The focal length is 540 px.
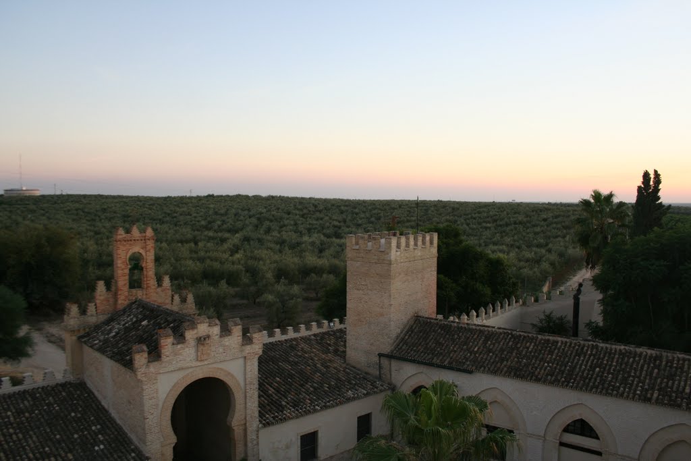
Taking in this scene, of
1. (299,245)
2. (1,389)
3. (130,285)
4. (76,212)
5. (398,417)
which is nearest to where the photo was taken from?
(398,417)

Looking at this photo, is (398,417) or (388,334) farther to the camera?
(388,334)

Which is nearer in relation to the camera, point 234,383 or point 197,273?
point 234,383

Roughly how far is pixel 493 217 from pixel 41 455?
66463 mm

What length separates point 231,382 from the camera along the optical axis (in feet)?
45.5

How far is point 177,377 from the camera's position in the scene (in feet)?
42.6

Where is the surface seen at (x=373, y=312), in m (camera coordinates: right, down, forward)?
(0.95, 2.80, 18.36)

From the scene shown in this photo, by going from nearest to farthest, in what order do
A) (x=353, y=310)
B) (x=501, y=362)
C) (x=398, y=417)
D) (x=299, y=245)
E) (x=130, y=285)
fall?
(x=398, y=417) → (x=501, y=362) → (x=353, y=310) → (x=130, y=285) → (x=299, y=245)

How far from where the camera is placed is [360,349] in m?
18.7

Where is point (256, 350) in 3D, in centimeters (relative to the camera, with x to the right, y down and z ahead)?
(-236, 319, 1435)

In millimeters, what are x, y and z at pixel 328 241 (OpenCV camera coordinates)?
(-1786, 1121, 56000)

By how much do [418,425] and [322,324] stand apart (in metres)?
11.5

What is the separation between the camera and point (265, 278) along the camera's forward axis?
39.5 meters

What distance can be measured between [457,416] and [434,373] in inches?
264

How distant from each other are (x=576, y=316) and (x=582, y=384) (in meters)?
12.1

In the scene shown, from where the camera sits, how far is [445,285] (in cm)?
2856

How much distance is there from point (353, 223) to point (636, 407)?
57.3 meters

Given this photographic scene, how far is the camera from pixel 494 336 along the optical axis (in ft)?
55.5

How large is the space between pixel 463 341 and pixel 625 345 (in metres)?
4.60

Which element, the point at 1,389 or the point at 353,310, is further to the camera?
the point at 353,310

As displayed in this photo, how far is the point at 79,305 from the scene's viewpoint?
119 feet

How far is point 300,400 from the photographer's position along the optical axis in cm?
1563

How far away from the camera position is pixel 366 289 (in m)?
18.5
